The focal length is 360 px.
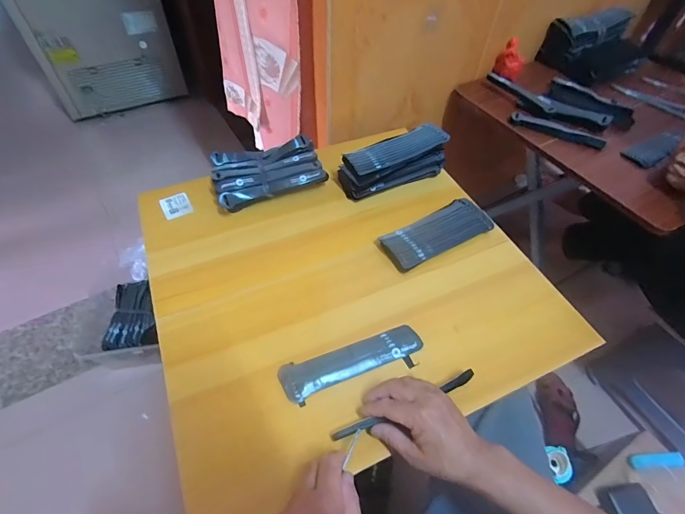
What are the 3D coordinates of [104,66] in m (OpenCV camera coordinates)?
(-1.009, -0.805, 1.529)

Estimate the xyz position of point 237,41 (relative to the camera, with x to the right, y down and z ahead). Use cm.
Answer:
(-23.3, -47.6, 79.8)

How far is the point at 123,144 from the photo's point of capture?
1.758m

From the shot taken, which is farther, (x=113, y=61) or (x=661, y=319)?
(x=113, y=61)

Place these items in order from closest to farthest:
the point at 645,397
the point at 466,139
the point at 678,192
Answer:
the point at 678,192
the point at 645,397
the point at 466,139

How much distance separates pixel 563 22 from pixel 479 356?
895 millimetres

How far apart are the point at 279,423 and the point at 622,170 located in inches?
31.11

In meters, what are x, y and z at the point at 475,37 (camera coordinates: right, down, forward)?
(0.315, -0.521, 0.859)

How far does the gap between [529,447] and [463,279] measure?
0.978 feet

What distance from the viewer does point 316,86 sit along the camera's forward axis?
30.88 inches

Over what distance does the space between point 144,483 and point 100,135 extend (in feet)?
5.076

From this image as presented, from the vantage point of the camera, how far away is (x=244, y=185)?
2.147 ft

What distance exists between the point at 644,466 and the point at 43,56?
2174 mm

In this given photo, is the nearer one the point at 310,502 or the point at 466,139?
the point at 310,502

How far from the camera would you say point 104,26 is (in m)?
1.433

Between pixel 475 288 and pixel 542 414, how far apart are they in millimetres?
478

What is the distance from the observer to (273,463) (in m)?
0.429

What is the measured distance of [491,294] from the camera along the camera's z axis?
0.686m

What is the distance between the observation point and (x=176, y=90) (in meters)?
1.729

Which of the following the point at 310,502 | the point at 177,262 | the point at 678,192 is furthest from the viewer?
the point at 678,192

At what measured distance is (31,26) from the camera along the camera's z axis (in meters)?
1.315

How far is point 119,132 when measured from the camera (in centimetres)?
173.8

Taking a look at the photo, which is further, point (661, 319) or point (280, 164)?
point (661, 319)
